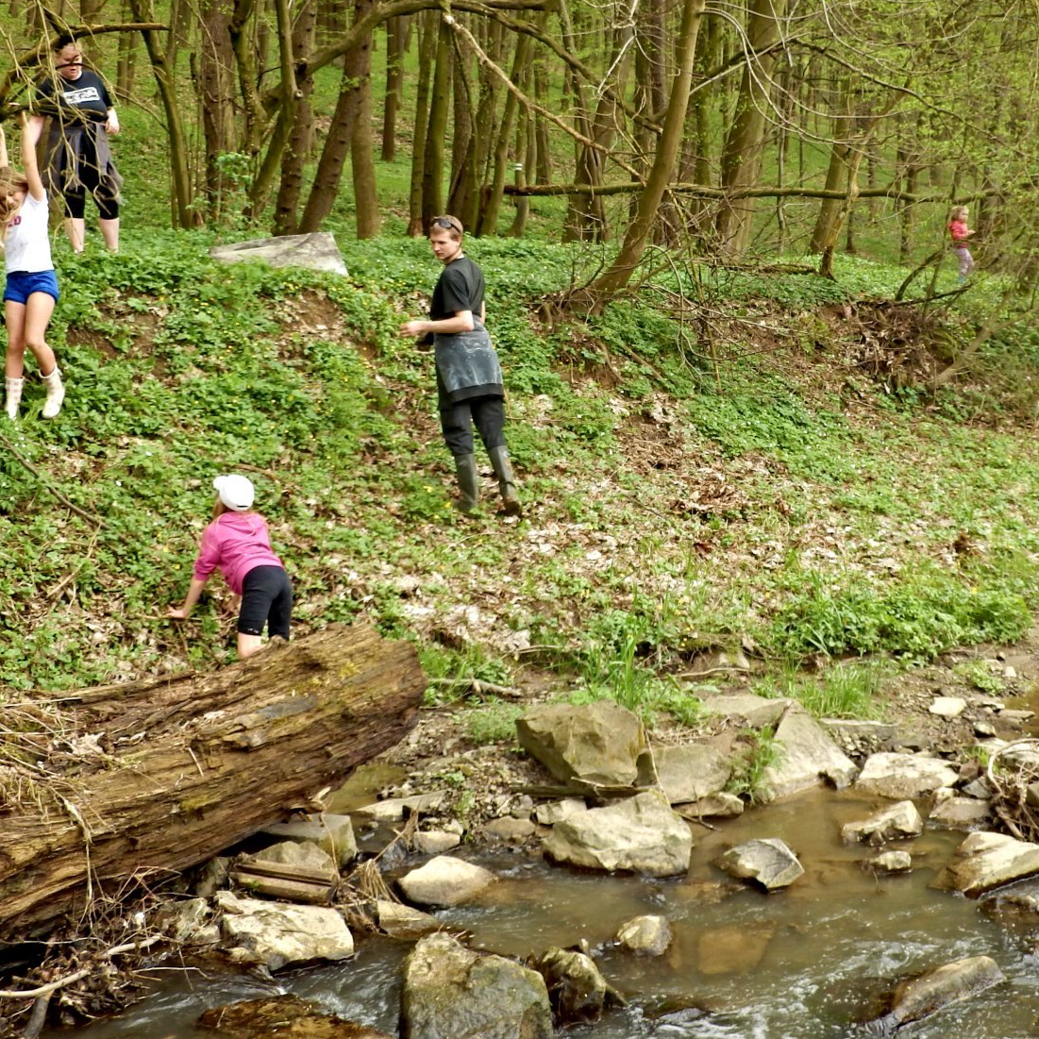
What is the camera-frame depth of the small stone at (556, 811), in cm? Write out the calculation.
Edge pixels: (534, 818), (585, 800)
Real size across the view ≈ 26.9 cm
Apparent size = √((585 − 534)² + (818 − 800)²) = 54 px
Focal length ≈ 1200 px
Distance = focal length × real size ÷ apparent size = 1200 × 26.9 ÷ 54 = 597.8 cm
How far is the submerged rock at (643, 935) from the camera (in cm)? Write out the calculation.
Edge pixels: (614, 936), (672, 936)
Real size across the view ≈ 23.5 cm
Apparent size = 672 − 614 = 58 px
Distance = focal length × real size ÷ apparent size = 1200 × 23.5 ÷ 58 = 486.2 cm
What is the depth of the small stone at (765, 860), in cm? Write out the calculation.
Edge pixels: (728, 849), (799, 877)
Real size across the view ≈ 34.9 cm
Apparent size = √((799 − 728)² + (877 − 849)²) = 76 px
Distance = focal length × real size ÷ apparent size = 1200 × 34.9 ÷ 76 = 551.1 cm
